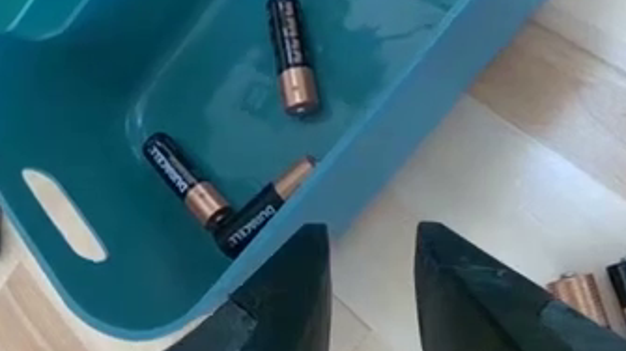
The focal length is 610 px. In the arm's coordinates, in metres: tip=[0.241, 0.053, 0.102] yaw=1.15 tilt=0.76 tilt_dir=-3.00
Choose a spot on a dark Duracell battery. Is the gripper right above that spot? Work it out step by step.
Dark Duracell battery: at (167, 159)
Where the gripper would land: (485, 280)
Error right in the picture ≈ -0.120 m
Error up in the picture ≈ 0.050 m
Picture right, in the arm's axes = (cos(yaw), sin(yaw)) = (cos(1.15), sin(1.15)) = (0.408, 0.913)
Picture up, in the arm's axes = (-sin(yaw), cos(yaw)) = (-0.913, 0.408)
Move = error right × picture right + error up × picture up = -0.120 × (0.408, 0.913) + 0.050 × (-0.913, 0.408) = (-0.095, -0.089) m
New position = tip + move = (0.241, 0.053) + (-0.095, -0.089) = (0.146, -0.036) m
Distance to move = √((-0.095)² + (-0.089)²) = 0.130 m
Lined up (within 0.02 m)? 0.130 ≥ 0.02, so no
